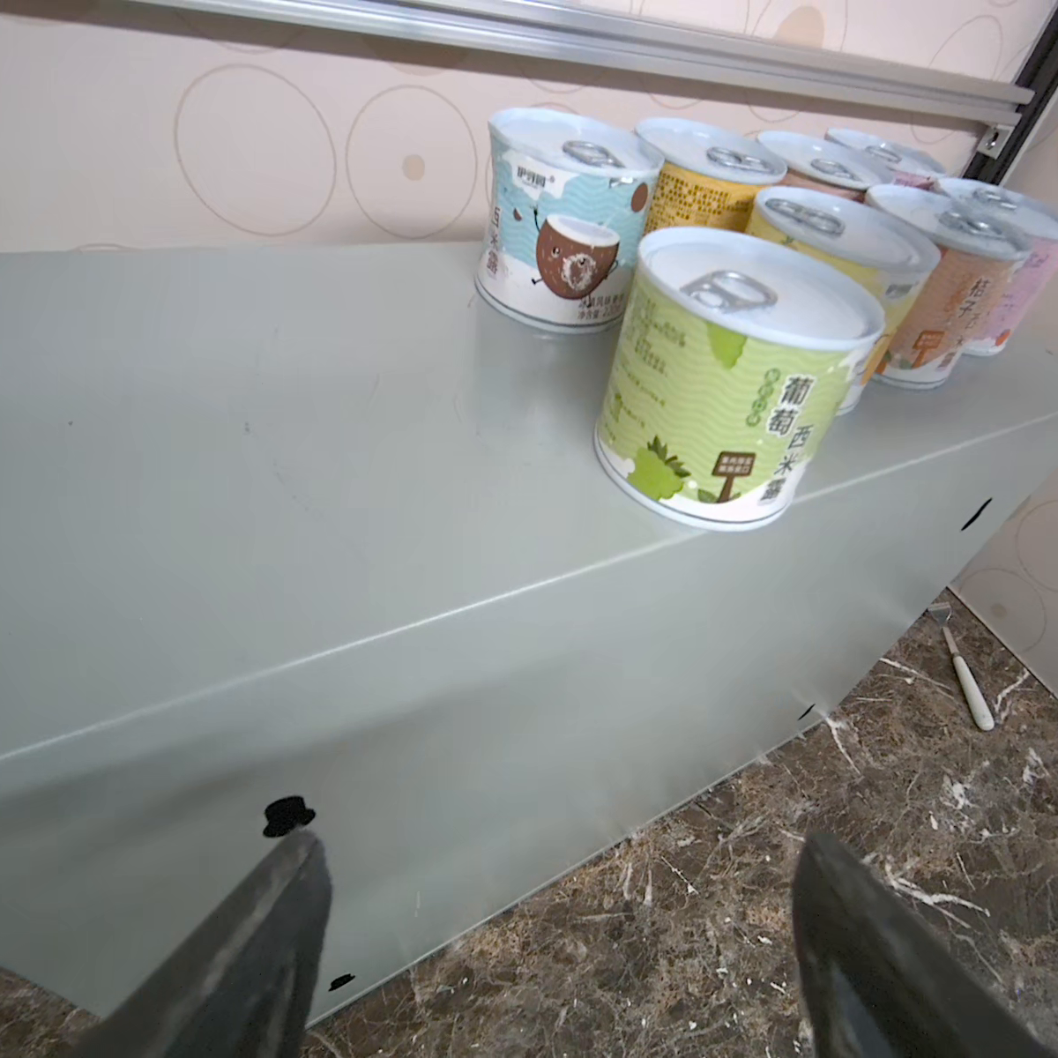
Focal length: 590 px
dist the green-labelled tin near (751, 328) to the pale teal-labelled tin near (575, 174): 11.3 cm
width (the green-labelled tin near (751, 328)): 6.7 cm
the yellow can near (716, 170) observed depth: 26.0 cm
